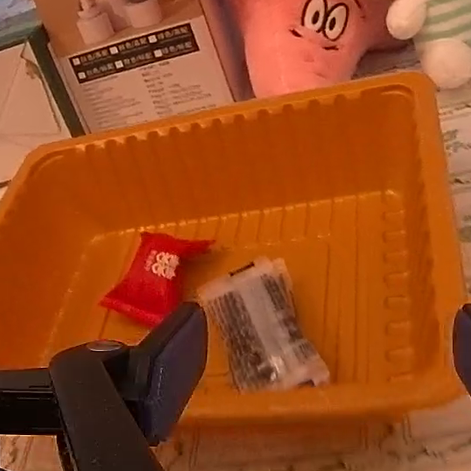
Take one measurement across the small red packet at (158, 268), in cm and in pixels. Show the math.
True size ≈ 5.4 cm
Endpoints: (131, 318), (176, 237)
Size in pixels = √((176 - 131)² + (318 - 237)²) = 93 px
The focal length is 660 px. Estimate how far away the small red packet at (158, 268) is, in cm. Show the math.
Depth = focal length · true size / size in pixels = 660 · 5.4 / 93 = 38.3 cm
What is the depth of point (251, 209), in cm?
41.5
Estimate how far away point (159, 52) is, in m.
0.510
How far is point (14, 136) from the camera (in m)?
0.520
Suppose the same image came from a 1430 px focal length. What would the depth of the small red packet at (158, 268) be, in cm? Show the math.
Depth = focal length · true size / size in pixels = 1430 · 5.4 / 93 = 83.0 cm
